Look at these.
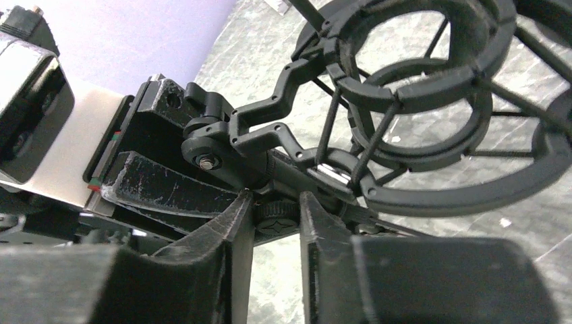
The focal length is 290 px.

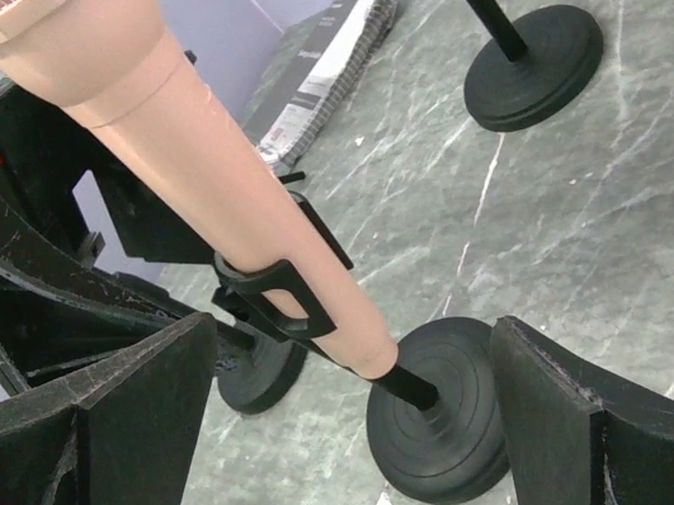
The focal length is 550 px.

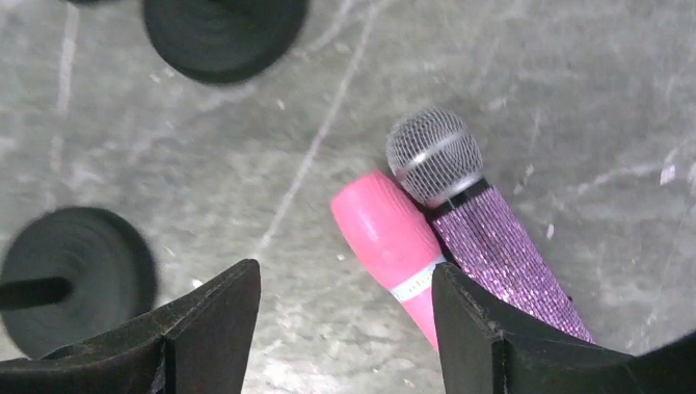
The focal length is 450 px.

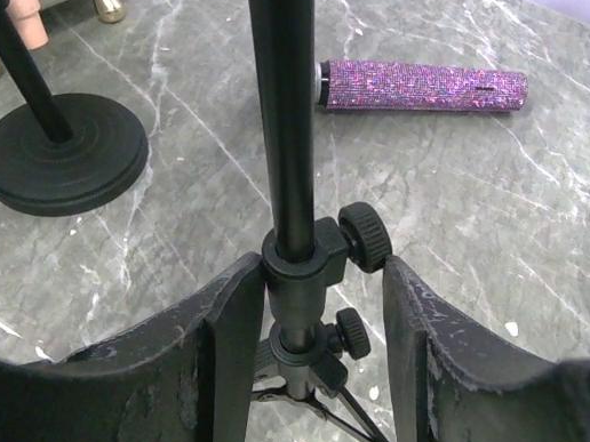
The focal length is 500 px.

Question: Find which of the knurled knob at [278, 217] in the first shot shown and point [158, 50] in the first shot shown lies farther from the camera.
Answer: point [158, 50] in the first shot shown

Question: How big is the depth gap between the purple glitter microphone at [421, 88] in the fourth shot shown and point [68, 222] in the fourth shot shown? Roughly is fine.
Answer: 6 cm

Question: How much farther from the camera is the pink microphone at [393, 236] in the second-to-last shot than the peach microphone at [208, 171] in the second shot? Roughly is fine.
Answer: 6 cm

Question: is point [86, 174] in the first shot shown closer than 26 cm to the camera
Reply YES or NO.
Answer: YES

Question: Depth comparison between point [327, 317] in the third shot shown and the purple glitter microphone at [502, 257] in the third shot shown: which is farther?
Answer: point [327, 317] in the third shot shown

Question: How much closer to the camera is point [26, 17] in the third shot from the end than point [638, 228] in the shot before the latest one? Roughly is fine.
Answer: 12 cm

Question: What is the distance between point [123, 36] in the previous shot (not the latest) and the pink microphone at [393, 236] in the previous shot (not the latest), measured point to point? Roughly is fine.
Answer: 24 cm

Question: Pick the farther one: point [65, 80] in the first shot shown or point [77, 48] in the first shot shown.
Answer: point [77, 48] in the first shot shown

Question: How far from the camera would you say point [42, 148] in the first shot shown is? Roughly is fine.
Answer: 12 cm

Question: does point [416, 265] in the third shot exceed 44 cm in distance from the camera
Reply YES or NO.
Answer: NO

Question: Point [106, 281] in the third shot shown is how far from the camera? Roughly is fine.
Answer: 29 cm

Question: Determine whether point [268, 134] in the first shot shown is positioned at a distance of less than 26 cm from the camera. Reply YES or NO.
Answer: YES

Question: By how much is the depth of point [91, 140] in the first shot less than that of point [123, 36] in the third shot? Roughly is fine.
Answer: 19 cm

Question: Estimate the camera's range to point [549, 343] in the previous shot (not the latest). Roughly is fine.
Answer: 8 cm

